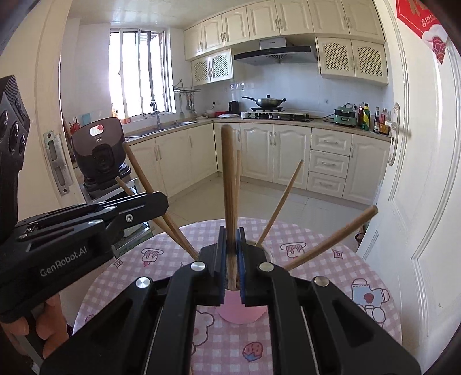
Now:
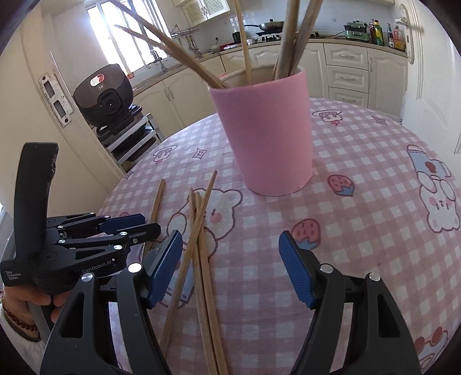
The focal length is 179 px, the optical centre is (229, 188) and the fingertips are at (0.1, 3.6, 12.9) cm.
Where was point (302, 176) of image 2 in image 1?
[257, 312]
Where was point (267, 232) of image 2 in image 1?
[228, 346]
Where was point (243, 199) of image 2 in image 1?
[215, 322]
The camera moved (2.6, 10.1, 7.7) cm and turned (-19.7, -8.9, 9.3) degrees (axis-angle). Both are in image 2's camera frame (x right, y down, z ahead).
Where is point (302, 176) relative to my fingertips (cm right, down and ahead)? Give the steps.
Same point in image 1: (257, 312)
Lens distortion: too large to triangulate
Depth by eye ≈ 15.7 cm
Right of the camera ≈ 6.8 cm
Down from the camera ≈ -1.1 cm
From the fingertips = (right, down, depth) - fingertips = (6.8, -1.1, 15.7) - (0.1, 3.6, 12.9) = (6.7, -4.7, 2.8) cm
Between the fingers? no
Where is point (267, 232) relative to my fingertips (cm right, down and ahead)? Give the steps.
Same point in image 1: (228, 346)
Lens distortion: too large to triangulate
Depth by eye ≈ 14.6 cm
Right of the camera = (x - centre x) × depth / focal length = (267 - 229) × 14.6 / 179 = 3.1 cm
Down from the camera = (y - centre y) × depth / focal length = (232 - 188) × 14.6 / 179 = 3.6 cm
From the fingertips = (right, down, depth) - fingertips = (3.1, 3.6, 14.6) - (0.1, 3.6, 12.9) = (3.0, 0.0, 1.7) cm
Between the fingers? no
